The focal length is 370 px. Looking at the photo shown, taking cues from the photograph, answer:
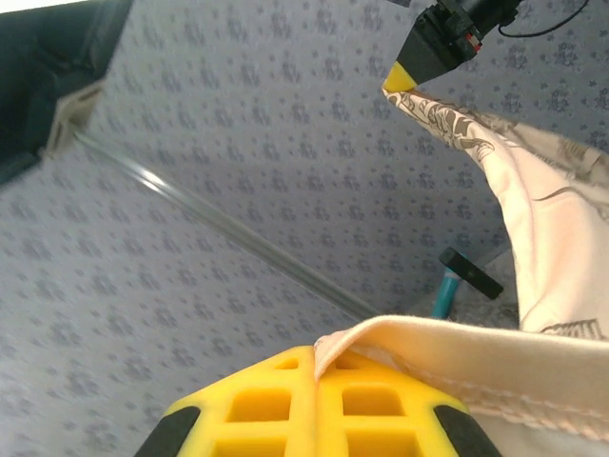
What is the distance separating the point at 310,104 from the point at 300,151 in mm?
112

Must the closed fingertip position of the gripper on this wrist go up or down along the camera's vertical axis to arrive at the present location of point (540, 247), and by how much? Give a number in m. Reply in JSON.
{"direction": "up", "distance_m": 0.026}

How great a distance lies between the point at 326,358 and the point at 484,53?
2.563 ft

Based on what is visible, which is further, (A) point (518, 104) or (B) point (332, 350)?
(A) point (518, 104)

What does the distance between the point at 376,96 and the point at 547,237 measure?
0.645 metres

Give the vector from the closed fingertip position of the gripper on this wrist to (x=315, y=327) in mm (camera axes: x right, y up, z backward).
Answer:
(15, -222, -887)

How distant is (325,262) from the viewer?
3.407 feet

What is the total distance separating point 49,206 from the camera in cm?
73.5

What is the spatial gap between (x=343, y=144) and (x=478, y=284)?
0.415 m

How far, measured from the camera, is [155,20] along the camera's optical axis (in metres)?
0.727

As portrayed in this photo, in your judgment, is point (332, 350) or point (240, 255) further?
point (240, 255)

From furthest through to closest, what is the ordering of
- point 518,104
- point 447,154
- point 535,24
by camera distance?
point 447,154
point 518,104
point 535,24

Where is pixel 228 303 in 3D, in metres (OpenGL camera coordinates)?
(-0.185, -0.170, -0.858)

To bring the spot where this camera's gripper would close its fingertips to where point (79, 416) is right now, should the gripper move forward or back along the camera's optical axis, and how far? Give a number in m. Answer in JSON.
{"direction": "forward", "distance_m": 0.459}

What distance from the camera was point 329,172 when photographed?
2.878ft

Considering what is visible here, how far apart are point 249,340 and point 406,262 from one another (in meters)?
0.461

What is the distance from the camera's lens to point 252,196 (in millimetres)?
940

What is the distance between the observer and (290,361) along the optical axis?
0.082 metres

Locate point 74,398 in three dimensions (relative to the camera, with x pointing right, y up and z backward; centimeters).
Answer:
(-35.7, -25.8, -56.2)

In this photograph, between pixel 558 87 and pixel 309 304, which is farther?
pixel 309 304

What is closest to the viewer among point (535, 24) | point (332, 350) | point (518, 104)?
point (332, 350)

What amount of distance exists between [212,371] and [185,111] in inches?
21.94

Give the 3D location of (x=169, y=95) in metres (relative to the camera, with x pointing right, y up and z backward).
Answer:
(-0.305, 0.292, -0.812)

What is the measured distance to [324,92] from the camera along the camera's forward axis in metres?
0.771

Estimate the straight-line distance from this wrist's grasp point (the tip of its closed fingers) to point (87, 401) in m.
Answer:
0.631

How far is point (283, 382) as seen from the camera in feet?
0.236

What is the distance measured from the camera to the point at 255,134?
84.4cm
